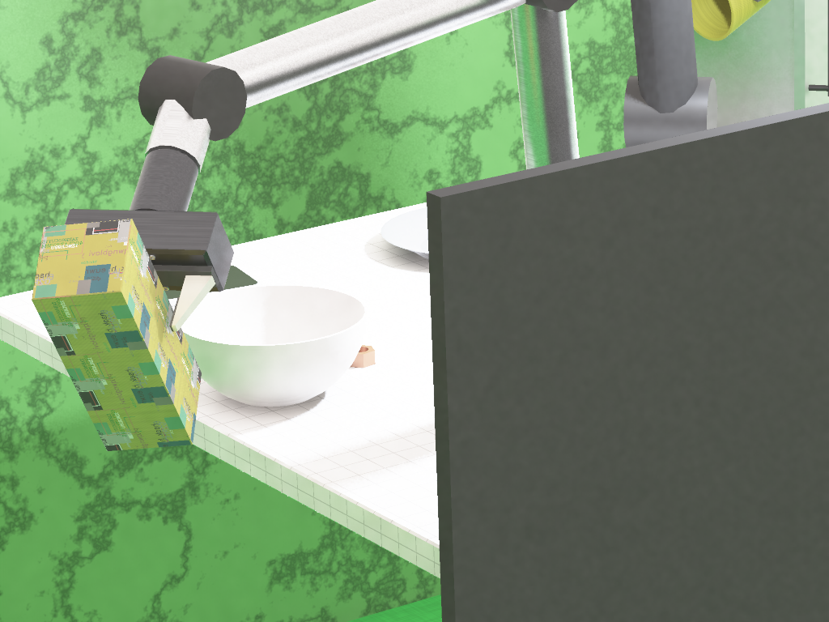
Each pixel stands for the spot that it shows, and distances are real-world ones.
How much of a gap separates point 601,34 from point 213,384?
122.7cm

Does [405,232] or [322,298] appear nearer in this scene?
[322,298]

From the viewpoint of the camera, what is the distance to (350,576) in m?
4.28

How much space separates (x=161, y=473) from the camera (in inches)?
161.16

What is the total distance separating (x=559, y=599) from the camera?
292.3cm

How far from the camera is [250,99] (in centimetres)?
294.9

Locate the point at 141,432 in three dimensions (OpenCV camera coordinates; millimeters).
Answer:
(-218, 97, 2846)

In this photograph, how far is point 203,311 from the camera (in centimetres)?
328.6

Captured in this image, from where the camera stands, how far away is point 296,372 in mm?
3167

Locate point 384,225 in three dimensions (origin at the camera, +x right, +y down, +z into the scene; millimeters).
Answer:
(-31, -88, 3668)

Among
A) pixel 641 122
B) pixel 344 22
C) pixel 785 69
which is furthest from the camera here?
pixel 785 69

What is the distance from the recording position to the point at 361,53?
9.805 ft

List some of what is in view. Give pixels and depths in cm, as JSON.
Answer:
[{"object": "box", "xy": [116, 334], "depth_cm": 274.2}]

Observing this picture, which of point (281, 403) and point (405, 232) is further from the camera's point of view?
point (405, 232)

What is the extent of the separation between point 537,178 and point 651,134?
78.8cm

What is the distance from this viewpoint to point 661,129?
3570 mm

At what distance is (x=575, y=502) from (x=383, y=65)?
1.31 meters

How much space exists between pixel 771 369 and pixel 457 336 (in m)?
0.33
